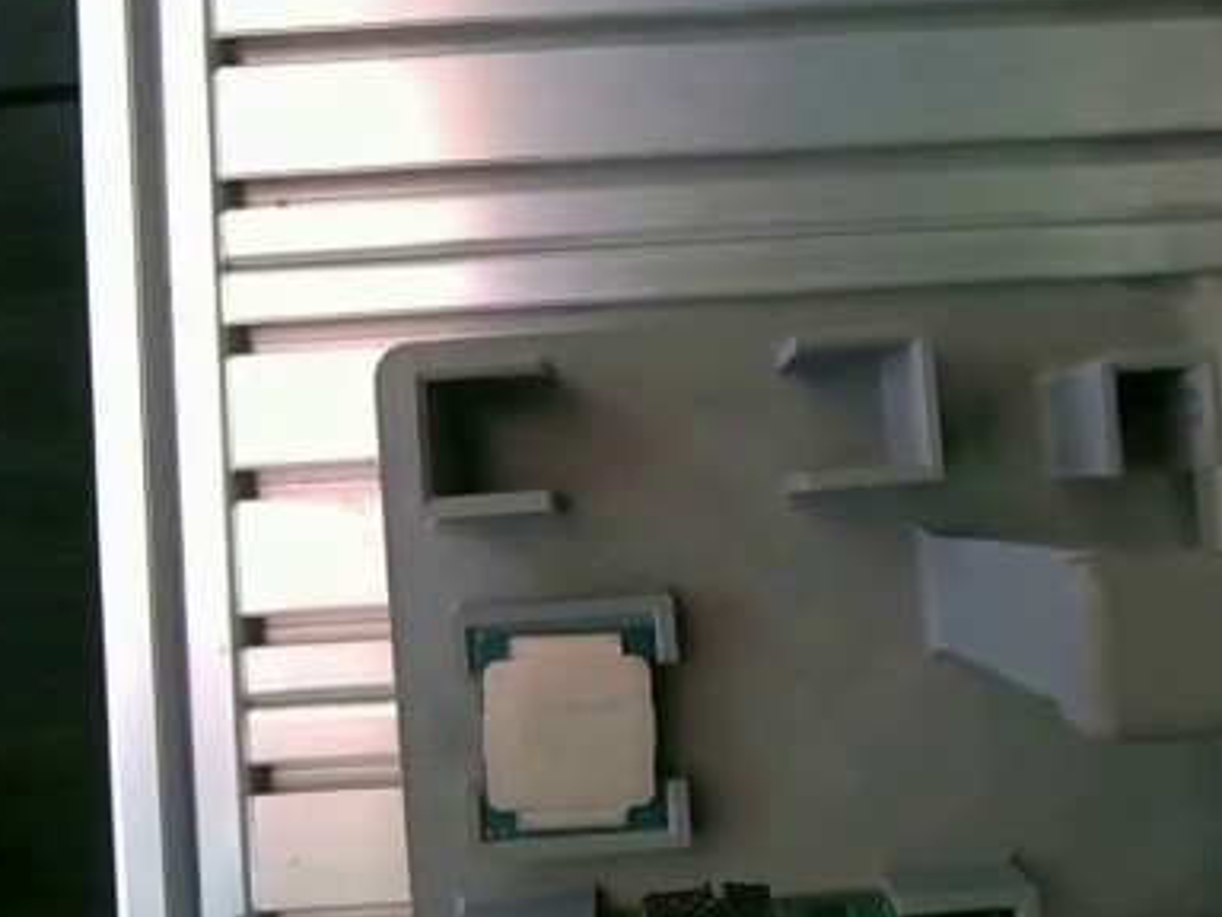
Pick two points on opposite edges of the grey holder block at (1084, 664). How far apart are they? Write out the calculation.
Actual size: about 2.9 cm
Opposite edges: (1081, 729), (1092, 548)
Size in pixels = sqrt((1092 - 1081)^2 + (729 - 548)^2) = 181 px
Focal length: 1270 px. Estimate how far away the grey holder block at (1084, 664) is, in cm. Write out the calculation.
Depth = focal length * actual size / size in pixels = 1270 * 2.9 / 181 = 20.3 cm
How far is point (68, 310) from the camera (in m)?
1.197
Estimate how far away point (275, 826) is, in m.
0.342
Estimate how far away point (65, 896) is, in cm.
116.5
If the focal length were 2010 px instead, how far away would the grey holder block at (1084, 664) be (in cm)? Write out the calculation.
Depth = focal length * actual size / size in pixels = 2010 * 2.9 / 181 = 32.2 cm
